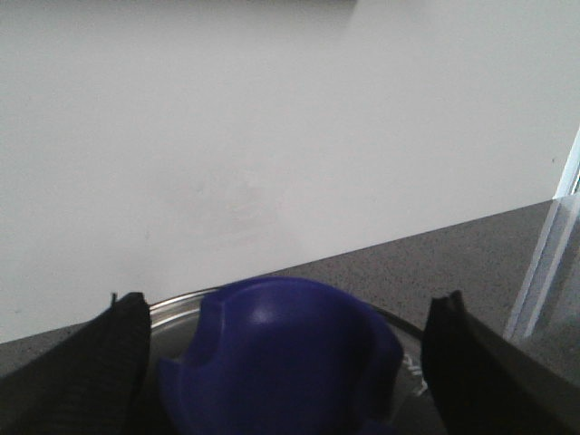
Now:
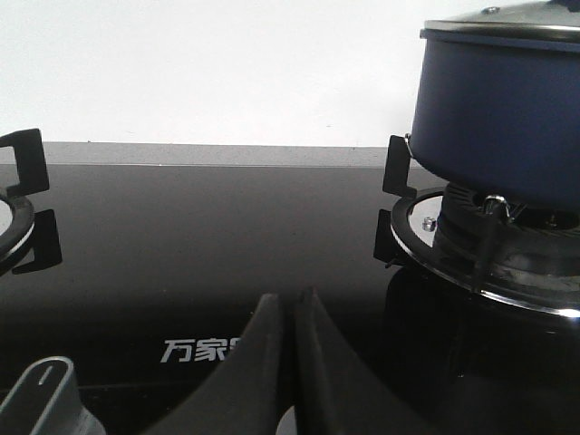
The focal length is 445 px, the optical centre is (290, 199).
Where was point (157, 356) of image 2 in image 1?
out of view
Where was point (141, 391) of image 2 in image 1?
out of view
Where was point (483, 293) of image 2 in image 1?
out of view
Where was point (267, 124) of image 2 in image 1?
out of view
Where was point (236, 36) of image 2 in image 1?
out of view
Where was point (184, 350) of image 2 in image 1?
out of view
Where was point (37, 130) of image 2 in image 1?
out of view
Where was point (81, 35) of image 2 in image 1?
out of view
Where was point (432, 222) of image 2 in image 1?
out of view
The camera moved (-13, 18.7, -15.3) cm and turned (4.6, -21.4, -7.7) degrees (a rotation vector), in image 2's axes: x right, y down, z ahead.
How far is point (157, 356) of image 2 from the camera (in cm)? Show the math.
In image 1: out of view, so can't triangulate
Estimated depth: about 22.1 cm
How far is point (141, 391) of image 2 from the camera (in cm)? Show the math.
In image 1: out of view, so can't triangulate
Estimated depth: about 20.1 cm
